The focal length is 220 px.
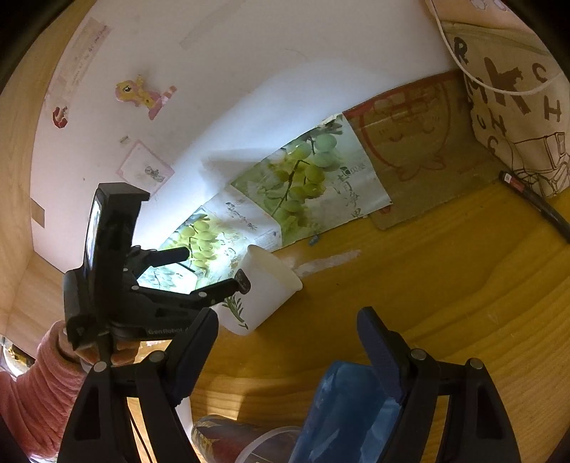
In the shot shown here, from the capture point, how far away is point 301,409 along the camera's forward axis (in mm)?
169

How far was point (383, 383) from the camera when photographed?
2.95 inches

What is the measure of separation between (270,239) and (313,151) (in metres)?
0.148

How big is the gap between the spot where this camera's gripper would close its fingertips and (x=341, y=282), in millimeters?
105

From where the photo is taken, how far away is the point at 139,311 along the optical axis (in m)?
0.128

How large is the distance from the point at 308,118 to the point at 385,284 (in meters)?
0.184

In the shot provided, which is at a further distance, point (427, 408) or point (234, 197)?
point (234, 197)

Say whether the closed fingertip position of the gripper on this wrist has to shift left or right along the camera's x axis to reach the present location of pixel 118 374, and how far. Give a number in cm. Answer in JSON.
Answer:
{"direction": "left", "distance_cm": 7.0}

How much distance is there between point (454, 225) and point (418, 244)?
0.143 feet

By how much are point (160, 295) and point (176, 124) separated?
18.1cm

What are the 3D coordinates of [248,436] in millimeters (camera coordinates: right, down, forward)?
(-31, 140, 120)

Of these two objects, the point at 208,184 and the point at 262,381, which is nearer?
the point at 262,381

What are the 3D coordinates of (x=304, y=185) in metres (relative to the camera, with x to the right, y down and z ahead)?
(0.020, -0.084, 0.270)

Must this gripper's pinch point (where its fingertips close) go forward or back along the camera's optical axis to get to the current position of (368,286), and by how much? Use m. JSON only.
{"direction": "forward", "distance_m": 0.069}

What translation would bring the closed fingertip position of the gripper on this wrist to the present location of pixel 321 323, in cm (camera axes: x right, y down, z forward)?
(3.2, 3.5, 8.0)

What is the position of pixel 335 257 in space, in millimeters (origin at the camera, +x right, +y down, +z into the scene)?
(51, 7, 241)

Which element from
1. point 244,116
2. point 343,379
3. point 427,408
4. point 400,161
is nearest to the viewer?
point 427,408

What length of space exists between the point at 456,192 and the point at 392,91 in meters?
0.127

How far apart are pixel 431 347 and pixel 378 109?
0.771ft

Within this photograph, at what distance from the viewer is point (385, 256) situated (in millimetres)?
202

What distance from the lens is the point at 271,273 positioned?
0.216 meters

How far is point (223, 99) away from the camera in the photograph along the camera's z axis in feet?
0.579

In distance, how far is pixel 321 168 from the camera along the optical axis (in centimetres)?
25.0

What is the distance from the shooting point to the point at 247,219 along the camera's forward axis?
313mm

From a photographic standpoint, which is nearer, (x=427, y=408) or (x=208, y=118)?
(x=427, y=408)

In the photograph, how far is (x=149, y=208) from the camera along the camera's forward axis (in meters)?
0.278

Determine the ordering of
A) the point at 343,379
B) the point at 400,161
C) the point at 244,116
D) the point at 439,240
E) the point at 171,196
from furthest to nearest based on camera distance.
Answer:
the point at 171,196 → the point at 400,161 → the point at 244,116 → the point at 439,240 → the point at 343,379
